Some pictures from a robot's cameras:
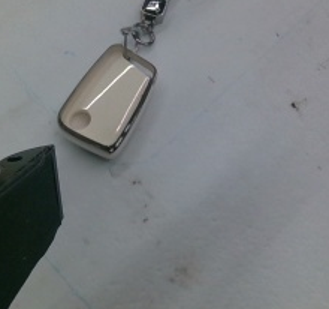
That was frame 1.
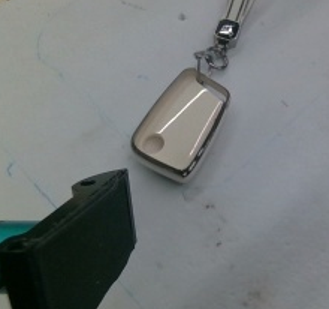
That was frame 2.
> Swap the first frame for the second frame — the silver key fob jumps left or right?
right
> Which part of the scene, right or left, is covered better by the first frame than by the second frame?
right
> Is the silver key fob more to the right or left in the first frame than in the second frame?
left
